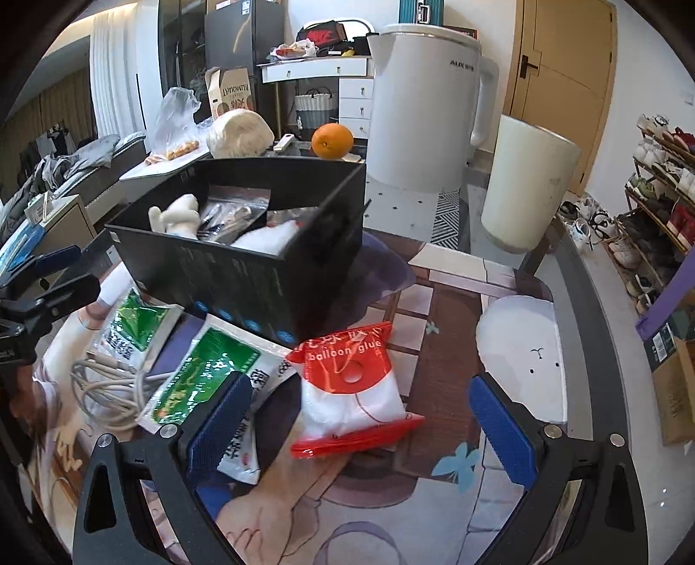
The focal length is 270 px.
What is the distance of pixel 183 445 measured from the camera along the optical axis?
2.23 inches

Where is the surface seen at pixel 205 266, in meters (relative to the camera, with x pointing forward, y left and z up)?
(0.118, 0.079, 0.018)

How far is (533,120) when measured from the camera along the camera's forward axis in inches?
56.80

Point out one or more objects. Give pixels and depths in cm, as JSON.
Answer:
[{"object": "red-and-white packet", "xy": [354, 393], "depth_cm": 11.8}, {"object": "tall white appliance", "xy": [427, 104], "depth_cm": 23.7}]

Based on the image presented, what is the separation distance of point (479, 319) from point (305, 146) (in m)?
0.461

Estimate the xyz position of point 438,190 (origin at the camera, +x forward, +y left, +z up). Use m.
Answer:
(0.318, -0.101, 0.145)

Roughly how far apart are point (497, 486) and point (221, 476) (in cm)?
14.4

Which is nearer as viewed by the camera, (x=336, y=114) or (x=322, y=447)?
(x=322, y=447)

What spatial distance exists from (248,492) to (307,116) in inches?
88.24

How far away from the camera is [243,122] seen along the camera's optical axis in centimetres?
36.6

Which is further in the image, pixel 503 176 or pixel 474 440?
pixel 503 176

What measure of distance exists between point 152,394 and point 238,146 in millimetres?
431

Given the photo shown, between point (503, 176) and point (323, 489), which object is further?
point (503, 176)

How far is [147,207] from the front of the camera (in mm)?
163

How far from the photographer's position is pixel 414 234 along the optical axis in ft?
0.811

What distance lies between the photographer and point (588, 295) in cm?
20.5

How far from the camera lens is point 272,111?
173.7cm

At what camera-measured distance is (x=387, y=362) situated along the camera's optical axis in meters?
0.128
